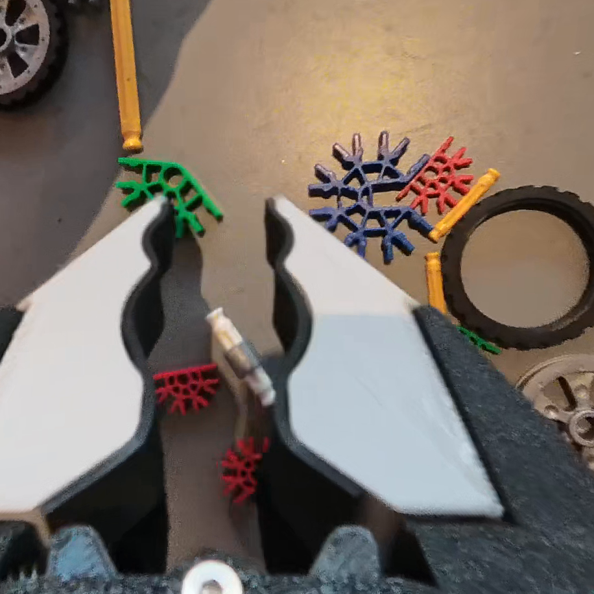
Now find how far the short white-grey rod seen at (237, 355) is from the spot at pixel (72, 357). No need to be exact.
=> Roughly 8 centimeters.
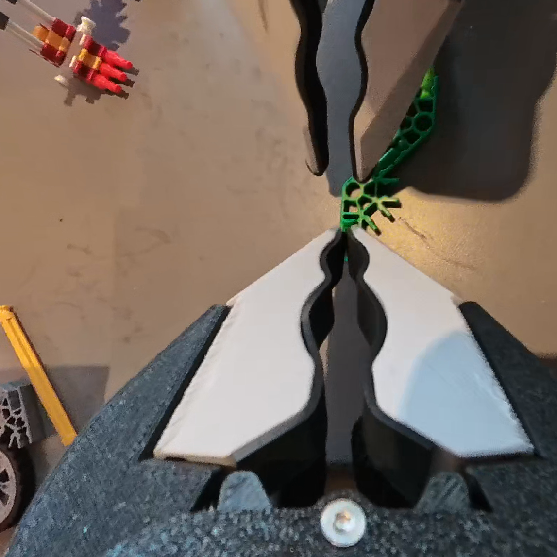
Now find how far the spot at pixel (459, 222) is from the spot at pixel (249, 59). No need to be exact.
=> Roughly 12 centimeters.
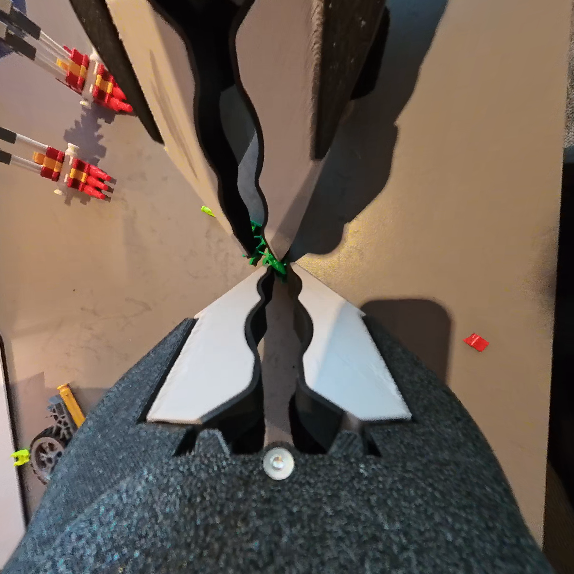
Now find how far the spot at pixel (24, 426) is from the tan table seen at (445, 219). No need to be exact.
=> Roughly 34 centimeters.
